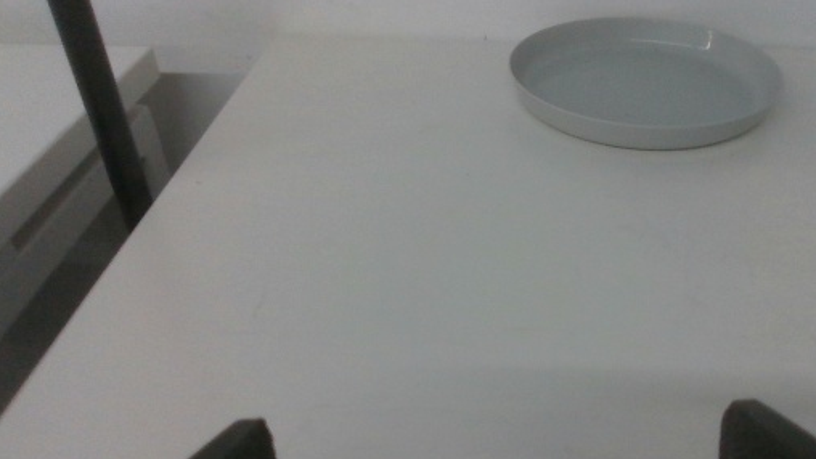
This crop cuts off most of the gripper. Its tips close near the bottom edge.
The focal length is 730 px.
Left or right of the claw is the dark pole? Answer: left
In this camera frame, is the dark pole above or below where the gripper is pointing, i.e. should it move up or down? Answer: up
